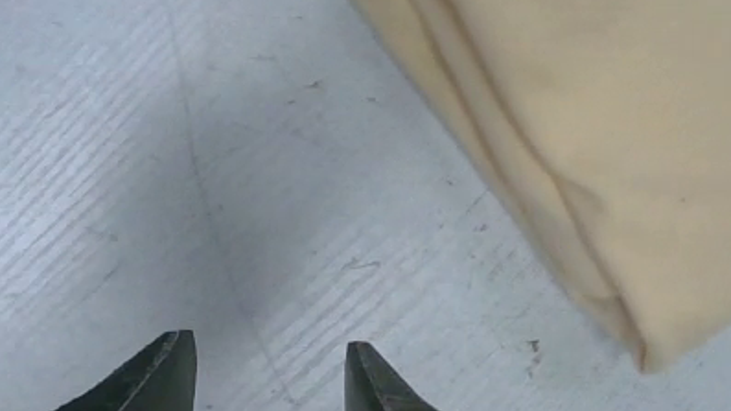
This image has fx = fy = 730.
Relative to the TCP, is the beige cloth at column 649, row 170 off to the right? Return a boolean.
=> true
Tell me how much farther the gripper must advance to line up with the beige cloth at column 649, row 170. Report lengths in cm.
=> 6.0 centimeters
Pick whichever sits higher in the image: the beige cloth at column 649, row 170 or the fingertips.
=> the beige cloth at column 649, row 170
